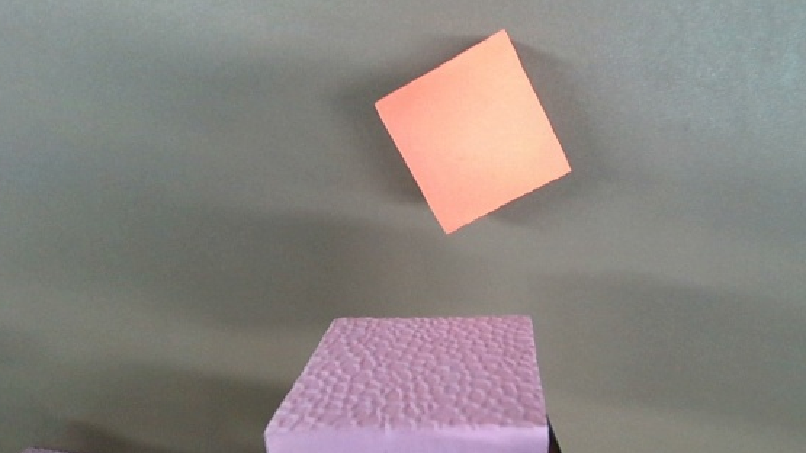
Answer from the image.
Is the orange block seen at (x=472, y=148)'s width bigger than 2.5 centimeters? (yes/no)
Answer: Yes
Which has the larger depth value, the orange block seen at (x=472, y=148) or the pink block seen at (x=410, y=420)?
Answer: The orange block
